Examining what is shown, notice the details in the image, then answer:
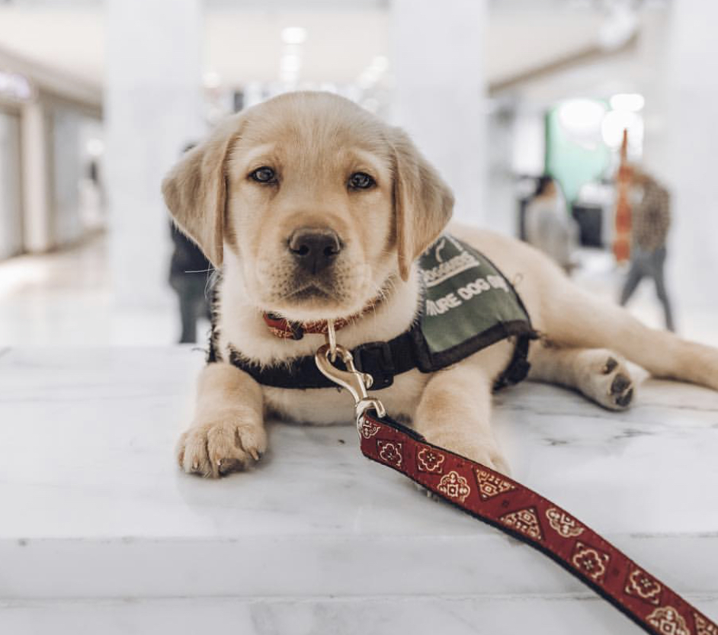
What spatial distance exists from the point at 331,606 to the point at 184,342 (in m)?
5.27

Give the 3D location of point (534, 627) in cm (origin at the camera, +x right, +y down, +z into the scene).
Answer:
(25, 45, 120)

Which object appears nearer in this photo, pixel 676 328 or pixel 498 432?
pixel 498 432

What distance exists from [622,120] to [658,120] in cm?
1121

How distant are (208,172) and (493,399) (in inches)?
33.3

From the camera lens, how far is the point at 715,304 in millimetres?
10070

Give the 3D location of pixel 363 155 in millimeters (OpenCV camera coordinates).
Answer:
(10, -313, 1613)

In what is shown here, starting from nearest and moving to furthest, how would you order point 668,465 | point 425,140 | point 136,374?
1. point 668,465
2. point 136,374
3. point 425,140

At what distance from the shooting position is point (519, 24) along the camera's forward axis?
490 inches

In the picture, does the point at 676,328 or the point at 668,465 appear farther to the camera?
the point at 676,328

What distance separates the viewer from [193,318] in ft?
20.6

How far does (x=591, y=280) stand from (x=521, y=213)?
16.7ft

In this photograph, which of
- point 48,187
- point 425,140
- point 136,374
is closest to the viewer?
point 136,374

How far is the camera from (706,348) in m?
2.18

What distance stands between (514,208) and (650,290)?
30.2 ft

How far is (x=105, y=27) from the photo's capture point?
402 inches

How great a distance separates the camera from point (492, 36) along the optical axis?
45.0ft

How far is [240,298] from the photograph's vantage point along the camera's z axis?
1806mm

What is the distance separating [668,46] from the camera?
34.7 feet

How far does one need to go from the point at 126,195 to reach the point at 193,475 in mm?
9400

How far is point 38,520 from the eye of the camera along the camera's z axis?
1.26 meters

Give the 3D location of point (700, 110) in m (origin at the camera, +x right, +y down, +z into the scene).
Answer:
(4.15, -2.51, 10.12)

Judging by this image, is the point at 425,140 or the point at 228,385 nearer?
the point at 228,385
